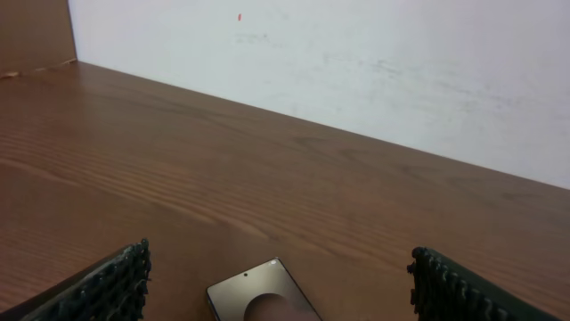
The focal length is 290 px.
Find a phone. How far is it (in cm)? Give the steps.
Position in the image: (260, 295)
Edges: (207, 289), (299, 289)
Apparent size = 299 - 207 = 92 px
Physical size ~ 8.2 cm
Distance from the camera = focal length * physical size / apparent size = 290 * 8.2 / 92 = 25.8 cm
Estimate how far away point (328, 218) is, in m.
0.371
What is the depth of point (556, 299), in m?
0.339
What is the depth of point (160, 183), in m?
0.356
